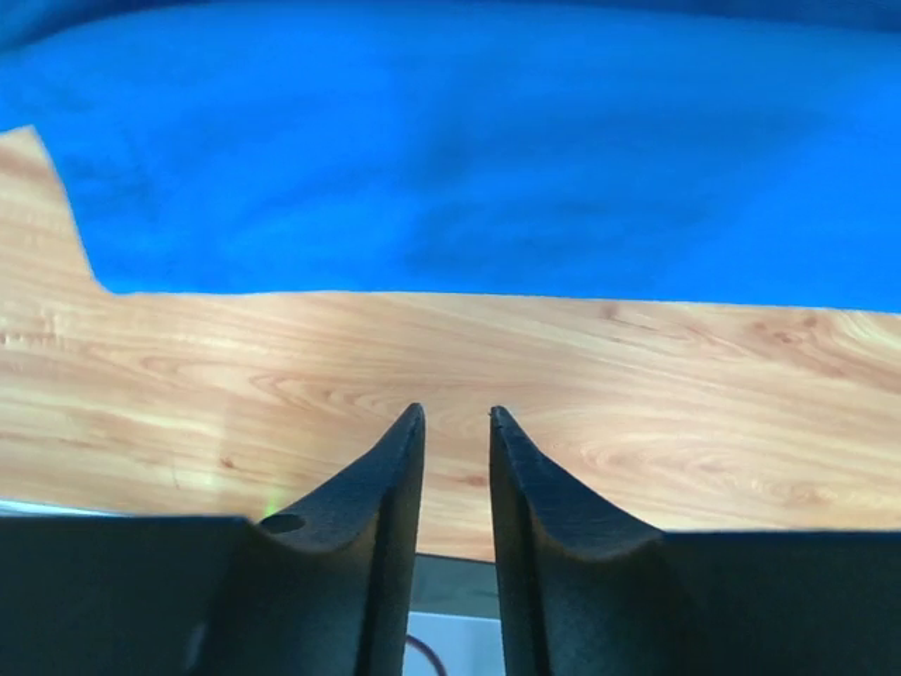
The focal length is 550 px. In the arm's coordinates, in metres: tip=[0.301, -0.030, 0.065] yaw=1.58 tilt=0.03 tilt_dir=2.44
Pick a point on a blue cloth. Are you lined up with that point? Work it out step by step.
Blue cloth: pixel (242, 147)
Going straight down, the gripper lands at: (454, 284)
Error right in the picture ≈ -0.056 m
Error up in the picture ≈ 0.052 m
Picture right, in the arm's axes = (cos(yaw), sin(yaw)) = (cos(1.58), sin(1.58)) = (-0.009, 1.000)
Picture up, in the arm's axes = (-sin(yaw), cos(yaw)) = (-1.000, -0.009)
Move = error right × picture right + error up × picture up = -0.056 × (-0.009, 1.000) + 0.052 × (-1.000, -0.009) = (-0.051, -0.056) m
Goal = tip + move = (0.301, -0.030) + (-0.051, -0.056) = (0.250, -0.086) m
Length of the move = √((-0.051)² + (-0.056)²) = 0.076 m
Lined up (within 0.02 m)? 0.076 ≥ 0.02, so no
